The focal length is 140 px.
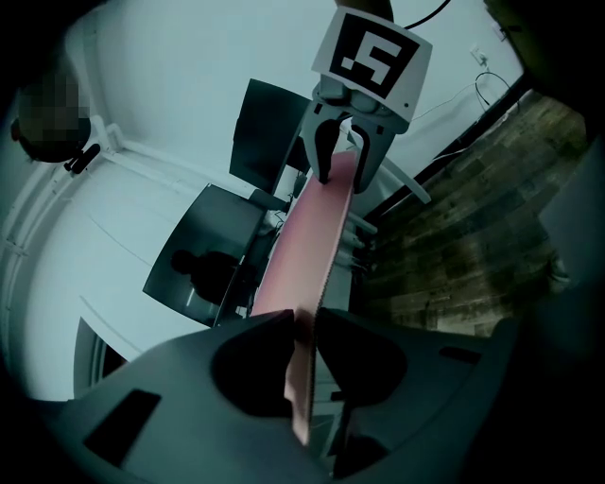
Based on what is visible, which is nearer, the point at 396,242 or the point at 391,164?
the point at 391,164

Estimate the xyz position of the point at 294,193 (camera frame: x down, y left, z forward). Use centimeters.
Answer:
(-19.2, 3.6, 54.3)

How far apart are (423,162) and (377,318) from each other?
3.444ft

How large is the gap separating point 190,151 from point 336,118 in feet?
4.589

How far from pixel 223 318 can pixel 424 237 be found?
1.139 m

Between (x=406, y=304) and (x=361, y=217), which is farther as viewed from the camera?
(x=361, y=217)

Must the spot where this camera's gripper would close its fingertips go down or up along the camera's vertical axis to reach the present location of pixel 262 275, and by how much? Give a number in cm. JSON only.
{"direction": "down", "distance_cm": 8.3}

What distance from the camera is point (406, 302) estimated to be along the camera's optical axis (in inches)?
25.79

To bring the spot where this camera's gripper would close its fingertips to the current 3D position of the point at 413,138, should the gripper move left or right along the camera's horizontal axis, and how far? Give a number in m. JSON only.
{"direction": "right", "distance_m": 0.638}

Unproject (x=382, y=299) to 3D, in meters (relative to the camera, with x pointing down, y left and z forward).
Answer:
(0.376, -0.515, 0.826)

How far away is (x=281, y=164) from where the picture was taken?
66.5 cm

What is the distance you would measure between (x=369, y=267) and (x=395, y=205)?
534mm

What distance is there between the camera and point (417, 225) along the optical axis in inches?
29.87

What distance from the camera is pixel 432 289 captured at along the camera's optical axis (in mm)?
547

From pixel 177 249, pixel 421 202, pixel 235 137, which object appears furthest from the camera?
pixel 421 202

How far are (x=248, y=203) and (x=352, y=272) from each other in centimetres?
91.9

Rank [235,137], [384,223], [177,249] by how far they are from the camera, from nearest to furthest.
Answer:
[177,249] < [235,137] < [384,223]

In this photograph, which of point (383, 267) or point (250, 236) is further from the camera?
point (383, 267)

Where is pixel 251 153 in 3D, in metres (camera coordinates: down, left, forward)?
(-0.462, 0.270, 0.651)

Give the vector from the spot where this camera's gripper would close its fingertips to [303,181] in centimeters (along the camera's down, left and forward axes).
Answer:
(-27.7, 0.7, 39.6)

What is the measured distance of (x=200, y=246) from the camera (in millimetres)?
535

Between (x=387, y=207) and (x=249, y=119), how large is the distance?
111.5 centimetres

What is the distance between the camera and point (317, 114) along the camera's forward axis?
124 millimetres

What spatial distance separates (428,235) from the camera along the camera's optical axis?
26.07 inches

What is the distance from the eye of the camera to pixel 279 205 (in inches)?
34.24

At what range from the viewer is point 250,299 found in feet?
2.059

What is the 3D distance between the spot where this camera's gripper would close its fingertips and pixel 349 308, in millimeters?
1061
